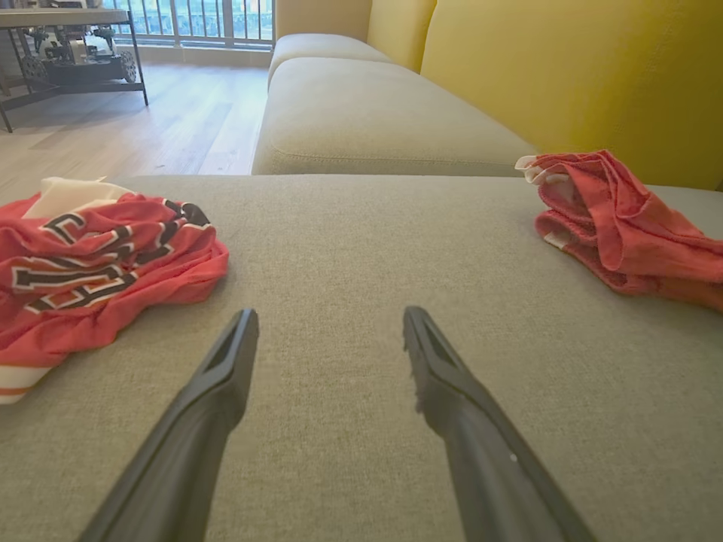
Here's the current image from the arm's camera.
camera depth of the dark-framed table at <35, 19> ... 1.445 m.
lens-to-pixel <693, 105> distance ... 0.646 m.
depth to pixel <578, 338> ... 0.254 m.
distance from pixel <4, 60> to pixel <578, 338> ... 3.180 m.
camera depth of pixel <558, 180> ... 0.325 m.
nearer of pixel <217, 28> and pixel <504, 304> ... Pixel <504, 304>.
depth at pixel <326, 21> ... 2.514 m.
